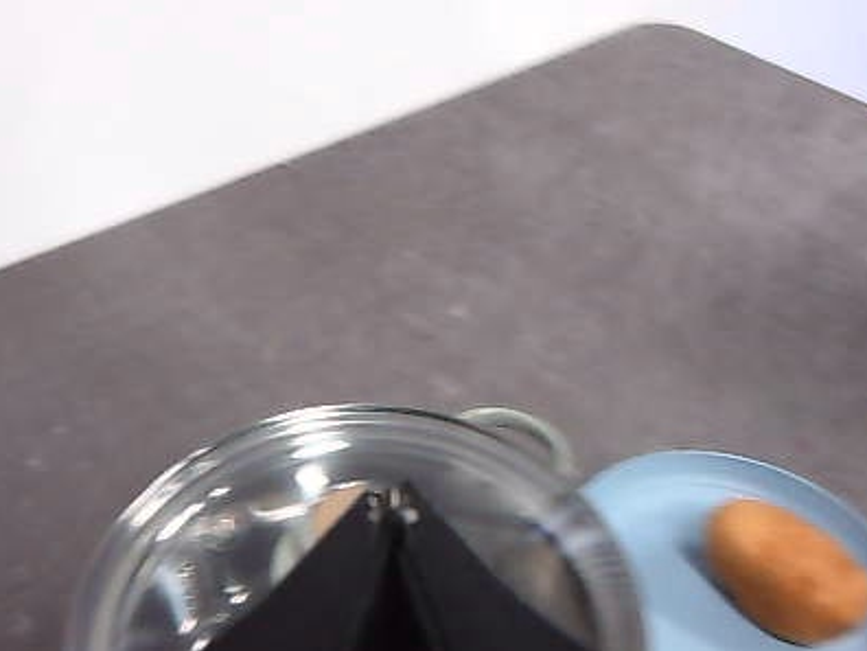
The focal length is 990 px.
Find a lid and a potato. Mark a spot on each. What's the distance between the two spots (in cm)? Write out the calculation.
Lid: at (202, 544), depth ≈ 46.7 cm
Potato: at (791, 568), depth ≈ 53.4 cm
Gap across the image ≈ 30.4 cm
Depth gap = 53.4 − 46.7 = 6.7 cm
Distance = √(gap across the image² + depth gap²) = √(30.4² + 6.7²) = 31.1 cm
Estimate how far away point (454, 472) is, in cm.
50.0
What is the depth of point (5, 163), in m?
0.802
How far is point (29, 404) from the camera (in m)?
0.714
